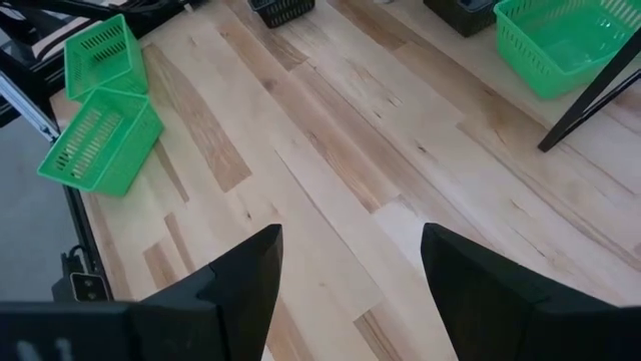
the point at (x=549, y=191) z-depth:
351 millimeters
depth to the point at (x=168, y=139):
506 millimeters
the point at (x=188, y=85) observed depth:
549 millimeters
depth at the point at (x=197, y=237):
422 millimeters
range to the point at (x=612, y=130):
363 millimeters
